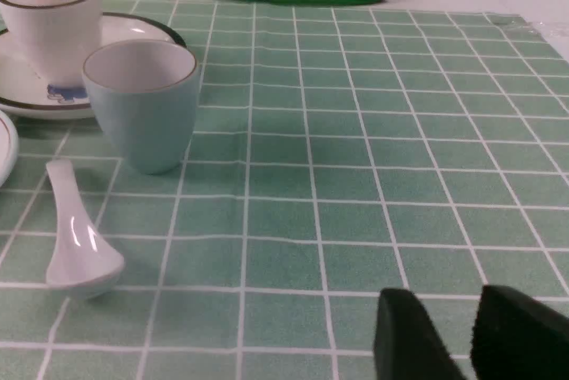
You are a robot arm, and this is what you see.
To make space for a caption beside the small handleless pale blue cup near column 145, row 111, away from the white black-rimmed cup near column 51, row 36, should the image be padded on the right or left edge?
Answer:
right
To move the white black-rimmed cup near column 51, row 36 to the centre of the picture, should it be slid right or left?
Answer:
right
